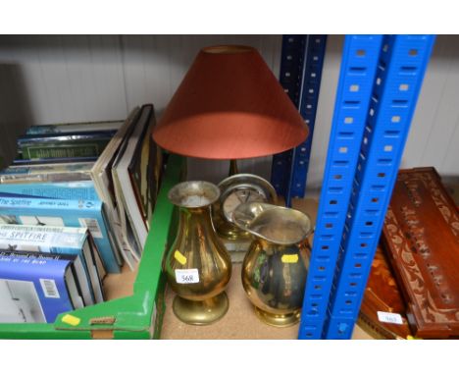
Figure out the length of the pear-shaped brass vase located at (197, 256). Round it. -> about 9in
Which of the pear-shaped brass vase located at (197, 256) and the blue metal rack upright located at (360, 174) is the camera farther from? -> the pear-shaped brass vase
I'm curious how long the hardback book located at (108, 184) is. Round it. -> about 11in
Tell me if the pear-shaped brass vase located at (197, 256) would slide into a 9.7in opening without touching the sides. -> yes
